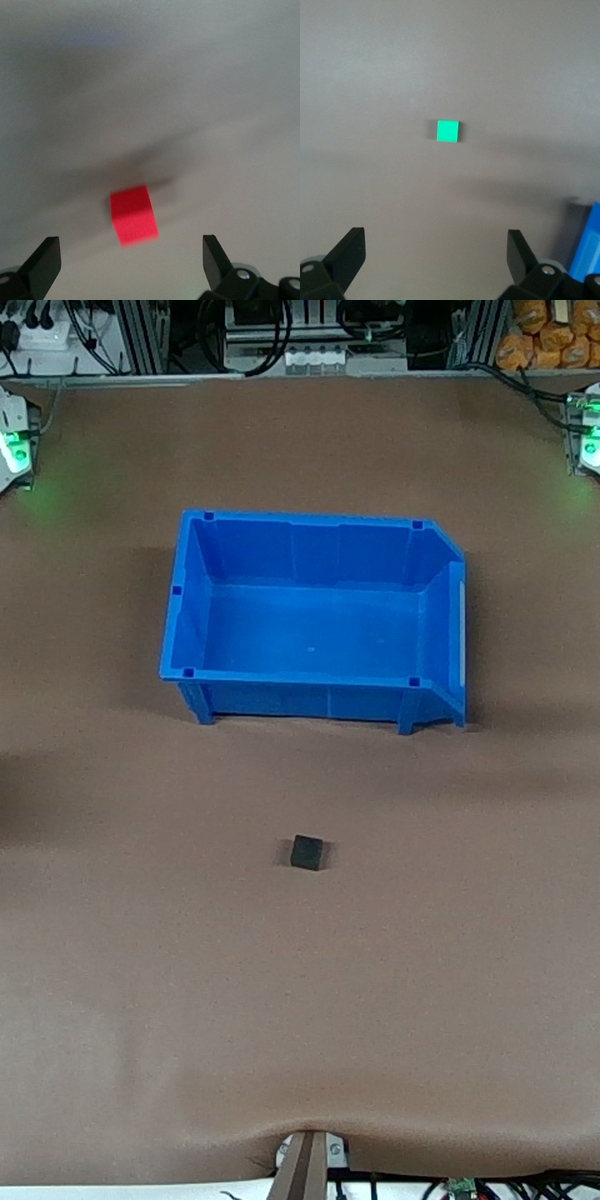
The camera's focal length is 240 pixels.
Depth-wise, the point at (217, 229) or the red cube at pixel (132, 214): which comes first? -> the red cube at pixel (132, 214)
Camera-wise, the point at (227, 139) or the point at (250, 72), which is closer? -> the point at (250, 72)
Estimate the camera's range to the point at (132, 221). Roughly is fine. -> 20 cm
